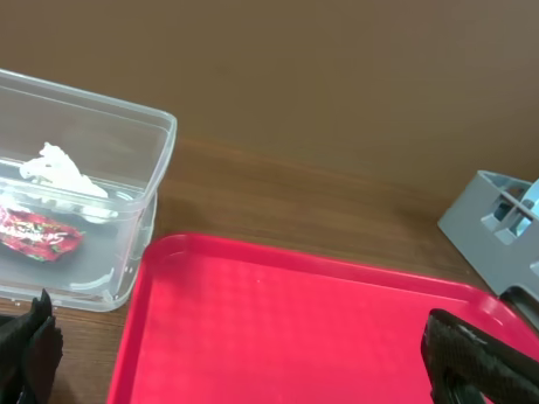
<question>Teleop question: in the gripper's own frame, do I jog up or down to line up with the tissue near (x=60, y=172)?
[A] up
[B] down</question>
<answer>B</answer>
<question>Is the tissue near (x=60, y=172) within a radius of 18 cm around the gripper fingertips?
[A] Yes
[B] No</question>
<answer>B</answer>
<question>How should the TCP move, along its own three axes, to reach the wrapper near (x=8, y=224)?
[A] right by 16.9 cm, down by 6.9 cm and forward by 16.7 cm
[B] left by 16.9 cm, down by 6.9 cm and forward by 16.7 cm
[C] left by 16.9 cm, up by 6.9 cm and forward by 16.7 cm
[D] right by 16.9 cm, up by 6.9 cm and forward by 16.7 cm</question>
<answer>B</answer>
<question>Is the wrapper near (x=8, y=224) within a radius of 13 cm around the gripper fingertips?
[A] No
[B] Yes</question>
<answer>A</answer>
